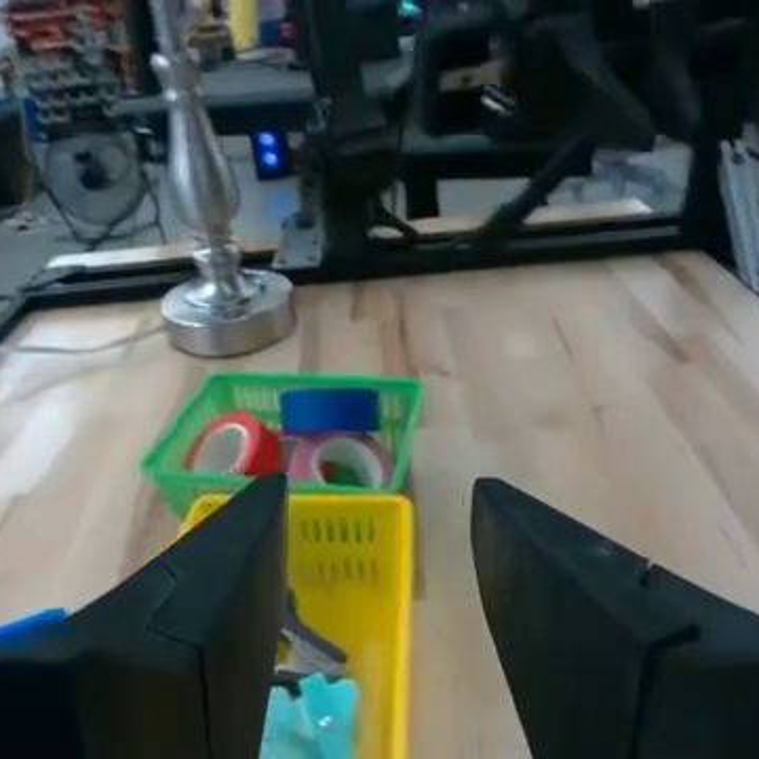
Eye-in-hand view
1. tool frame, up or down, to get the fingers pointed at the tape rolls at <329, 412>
down
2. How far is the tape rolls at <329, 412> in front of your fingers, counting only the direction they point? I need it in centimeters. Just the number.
27.2
